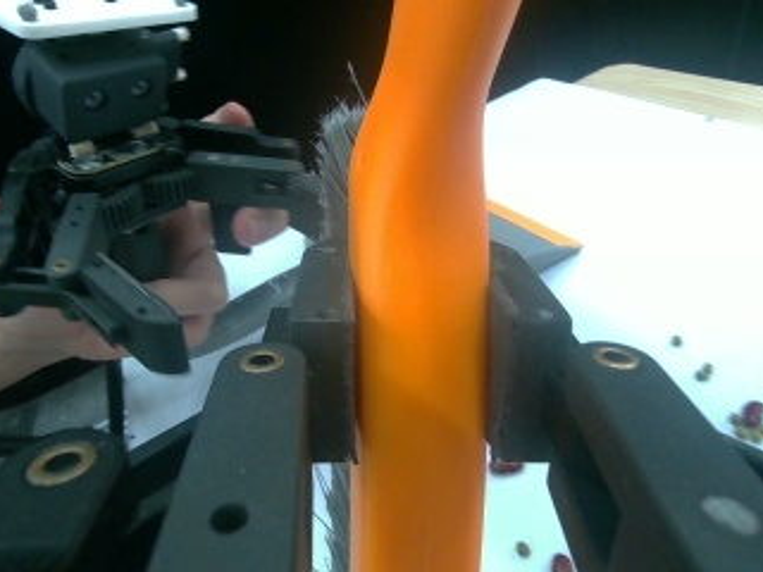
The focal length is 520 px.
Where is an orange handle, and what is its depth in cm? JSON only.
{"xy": [416, 191], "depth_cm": 7.6}
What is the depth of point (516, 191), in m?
0.410
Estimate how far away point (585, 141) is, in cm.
43.9
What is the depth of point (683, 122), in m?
0.420
